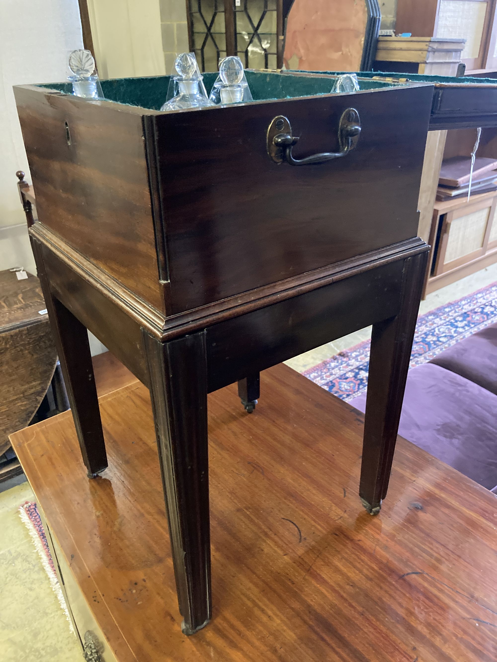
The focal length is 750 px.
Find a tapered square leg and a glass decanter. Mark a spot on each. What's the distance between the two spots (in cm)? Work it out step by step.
Tapered square leg: at (183, 466), depth ≈ 99.0 cm
Glass decanter: at (187, 86), depth ≈ 109.5 cm
Gap across the image ≈ 54.0 cm
Depth gap = 109.5 - 99.0 = 10.5 cm
Distance = sqrt(gap across the image^2 + depth gap^2) = sqrt(54.0^2 + 10.5^2) = 55.0 cm
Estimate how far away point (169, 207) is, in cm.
85.8
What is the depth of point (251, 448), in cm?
152.9
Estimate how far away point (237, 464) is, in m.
1.480
